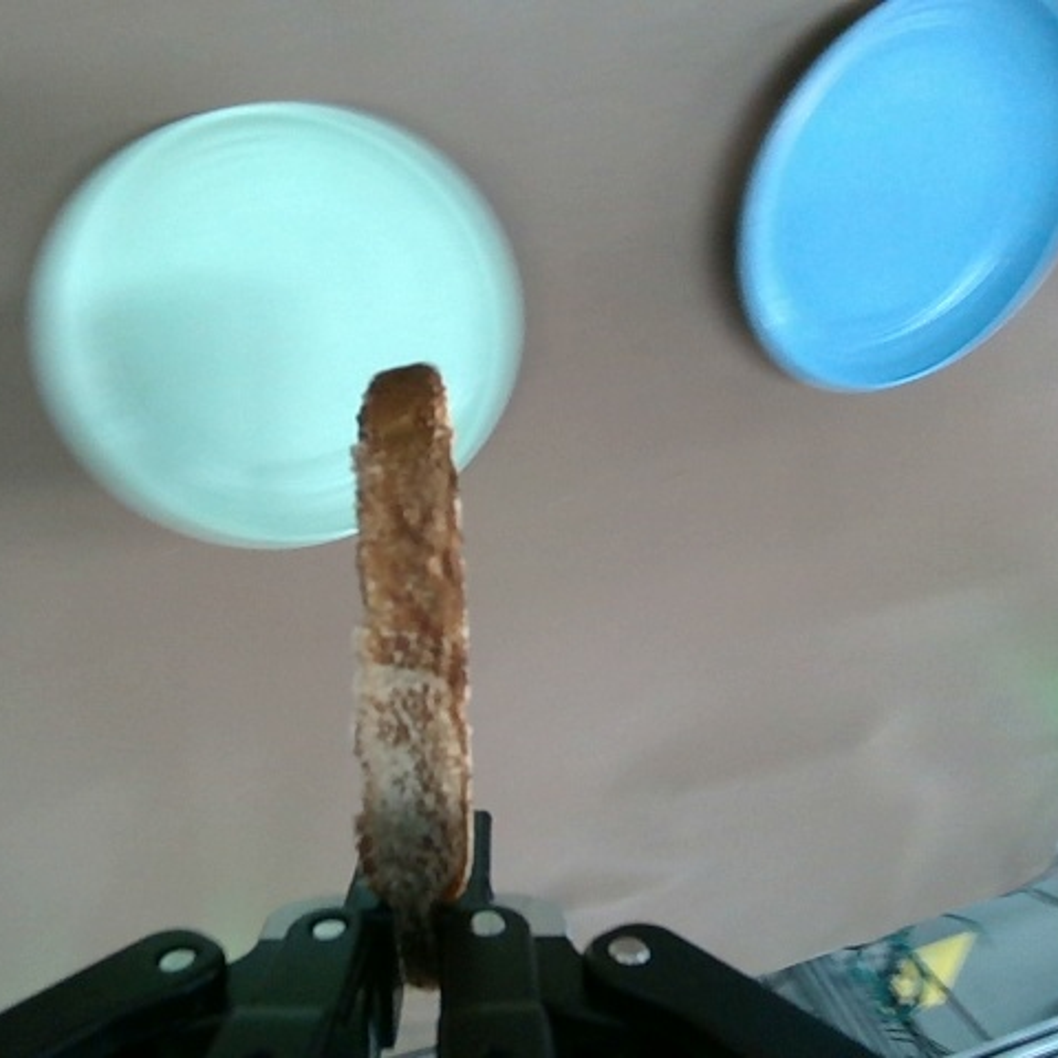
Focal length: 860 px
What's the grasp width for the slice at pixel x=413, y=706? around 1.7 cm
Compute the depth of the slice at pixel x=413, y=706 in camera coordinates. around 12.4 cm
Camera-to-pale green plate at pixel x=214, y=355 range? around 38.6 cm
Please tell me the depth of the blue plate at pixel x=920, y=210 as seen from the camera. around 45.4 cm
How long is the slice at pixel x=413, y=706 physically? around 8.9 cm
